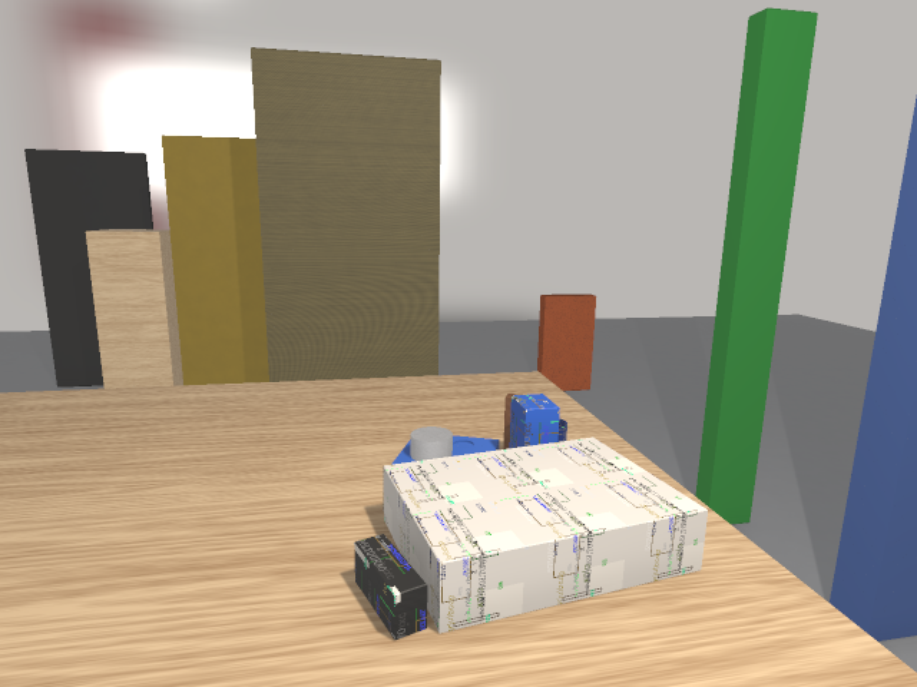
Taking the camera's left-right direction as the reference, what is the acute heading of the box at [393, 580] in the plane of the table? 60 degrees
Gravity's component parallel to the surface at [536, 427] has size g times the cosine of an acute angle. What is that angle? 0 degrees
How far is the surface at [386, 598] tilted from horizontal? 89 degrees
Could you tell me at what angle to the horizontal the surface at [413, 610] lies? 90 degrees
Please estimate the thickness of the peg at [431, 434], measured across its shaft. 2.0 inches
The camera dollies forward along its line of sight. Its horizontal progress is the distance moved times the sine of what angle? 77 degrees
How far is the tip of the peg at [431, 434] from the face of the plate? 1.1 inches
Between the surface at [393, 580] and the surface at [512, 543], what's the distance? 3.8 inches
